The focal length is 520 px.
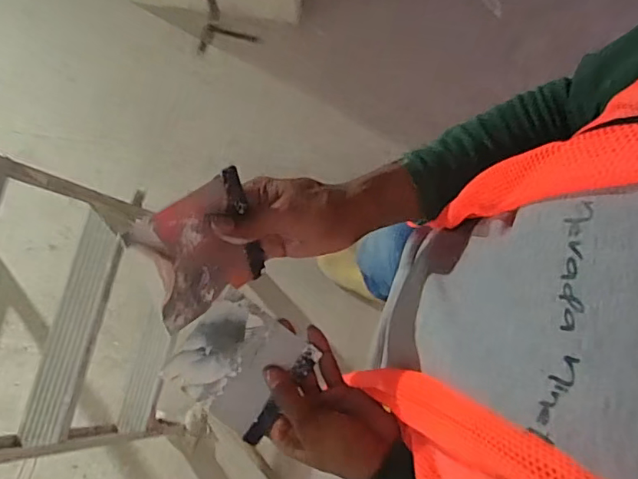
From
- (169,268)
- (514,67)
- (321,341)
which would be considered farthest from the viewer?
(514,67)

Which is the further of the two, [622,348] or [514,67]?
[514,67]

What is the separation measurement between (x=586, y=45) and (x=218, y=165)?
51.87 inches

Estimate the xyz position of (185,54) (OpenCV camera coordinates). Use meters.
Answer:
(-0.420, -0.584, 1.627)

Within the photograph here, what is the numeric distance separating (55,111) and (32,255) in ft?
1.461

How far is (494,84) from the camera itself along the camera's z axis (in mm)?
1764

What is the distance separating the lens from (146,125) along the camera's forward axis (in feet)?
5.193

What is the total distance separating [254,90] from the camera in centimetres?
161.9

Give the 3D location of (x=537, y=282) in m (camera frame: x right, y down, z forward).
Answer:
(0.125, 0.025, 0.295)

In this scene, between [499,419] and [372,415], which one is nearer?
[499,419]

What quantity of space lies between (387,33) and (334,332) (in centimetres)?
95.7

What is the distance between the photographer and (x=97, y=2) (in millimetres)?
1656

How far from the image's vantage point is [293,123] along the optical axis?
64.91 inches

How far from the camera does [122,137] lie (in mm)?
1568

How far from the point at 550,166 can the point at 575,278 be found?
0.248 ft

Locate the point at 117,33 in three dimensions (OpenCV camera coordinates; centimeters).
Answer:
(-62.7, -64.2, 160.8)

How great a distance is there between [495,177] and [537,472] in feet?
0.628

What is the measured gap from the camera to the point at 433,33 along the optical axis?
1.693m

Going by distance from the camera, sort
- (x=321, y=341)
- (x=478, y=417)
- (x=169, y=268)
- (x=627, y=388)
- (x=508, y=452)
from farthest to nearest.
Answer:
(x=321, y=341)
(x=169, y=268)
(x=478, y=417)
(x=508, y=452)
(x=627, y=388)

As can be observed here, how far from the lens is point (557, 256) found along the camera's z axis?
0.921 feet

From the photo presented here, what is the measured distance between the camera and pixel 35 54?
1.617m

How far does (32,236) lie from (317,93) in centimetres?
94.9

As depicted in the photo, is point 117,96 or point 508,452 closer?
point 508,452
